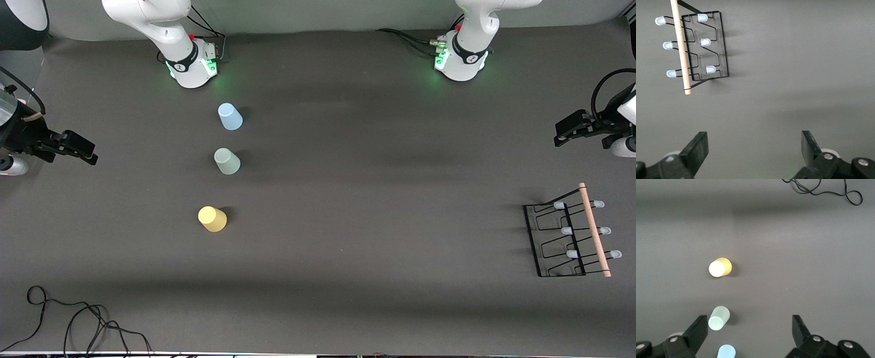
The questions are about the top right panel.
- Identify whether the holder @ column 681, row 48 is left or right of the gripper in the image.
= left
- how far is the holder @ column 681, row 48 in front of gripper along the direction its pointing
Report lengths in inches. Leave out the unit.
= 9.7
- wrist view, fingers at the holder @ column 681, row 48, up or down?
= up
